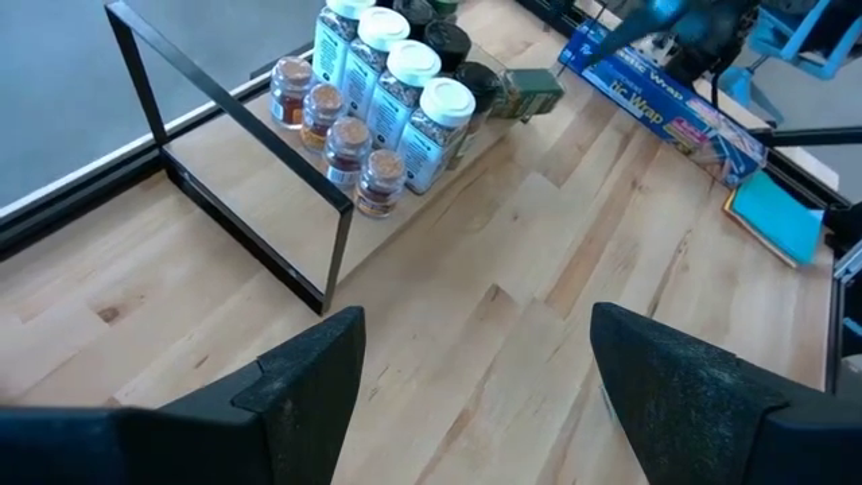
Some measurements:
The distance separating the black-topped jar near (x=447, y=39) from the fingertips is 13.8 inches.
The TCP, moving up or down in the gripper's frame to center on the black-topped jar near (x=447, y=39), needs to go 3.8 inches up.
